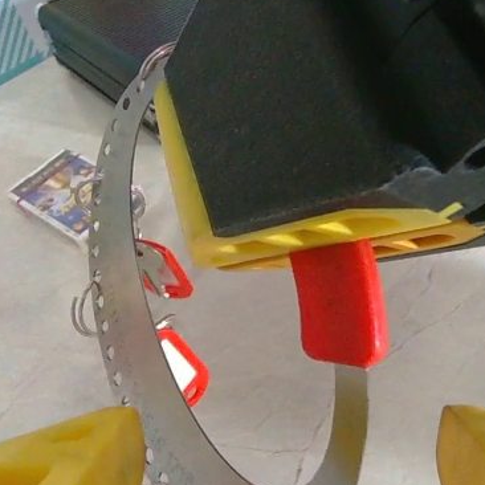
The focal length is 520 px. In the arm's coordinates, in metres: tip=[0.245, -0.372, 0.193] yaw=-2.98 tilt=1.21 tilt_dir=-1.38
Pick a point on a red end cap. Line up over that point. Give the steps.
Red end cap: at (338, 284)
Where the gripper would land: (299, 483)
Error right in the image ≈ 0.011 m
Error up in the image ≈ 0.022 m
Image right, in the arm's axes = (cos(yaw), sin(yaw)) = (cos(-2.98), sin(-2.98)) = (-0.987, -0.161)
Image up, in the arm's axes = (-sin(yaw), cos(yaw)) = (0.161, -0.987)
Move = error right · image right + error up · image up = 0.011 · (-0.987, -0.161) + 0.022 · (0.161, -0.987) = (-0.007, -0.023) m
Goal = tip + move = (0.245, -0.372) + (-0.007, -0.023) = (0.238, -0.395) m
Distance to move = √((-0.007)² + (-0.023)²) = 0.024 m
Lined up before moving (within 0.02 m)? 0.024 ≥ 0.02, so no
